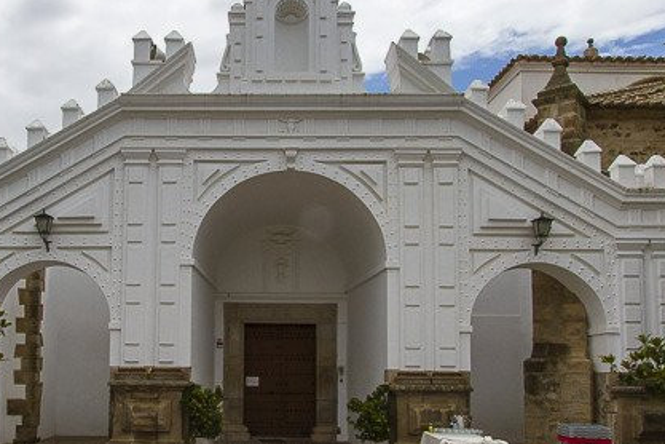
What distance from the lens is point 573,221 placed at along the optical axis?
16472 millimetres

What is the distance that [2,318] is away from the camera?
15330 millimetres

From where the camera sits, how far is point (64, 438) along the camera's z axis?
19.7 m

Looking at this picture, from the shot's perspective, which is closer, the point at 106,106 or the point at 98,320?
the point at 106,106

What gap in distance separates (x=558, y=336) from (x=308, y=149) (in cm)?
600

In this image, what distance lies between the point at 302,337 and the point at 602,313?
637 cm

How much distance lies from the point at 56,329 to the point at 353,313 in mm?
6273

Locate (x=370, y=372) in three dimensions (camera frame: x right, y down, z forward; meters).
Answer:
(0.62, 2.58, 17.18)

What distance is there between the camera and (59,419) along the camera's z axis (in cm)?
2025

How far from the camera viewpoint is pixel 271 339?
2037 cm

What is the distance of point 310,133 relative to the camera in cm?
1611

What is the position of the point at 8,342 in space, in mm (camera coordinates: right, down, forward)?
(-6061, 2279, 17755)

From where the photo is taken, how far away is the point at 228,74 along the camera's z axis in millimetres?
16213

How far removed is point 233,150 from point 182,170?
90cm

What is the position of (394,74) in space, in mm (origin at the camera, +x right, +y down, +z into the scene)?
(1031, -2511, 16718)

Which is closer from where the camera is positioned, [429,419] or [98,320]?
[429,419]

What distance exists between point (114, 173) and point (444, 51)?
19.2 ft

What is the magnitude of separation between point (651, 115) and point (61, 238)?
11.7m

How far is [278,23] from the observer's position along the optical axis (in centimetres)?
1652

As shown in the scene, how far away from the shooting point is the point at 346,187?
1612 centimetres
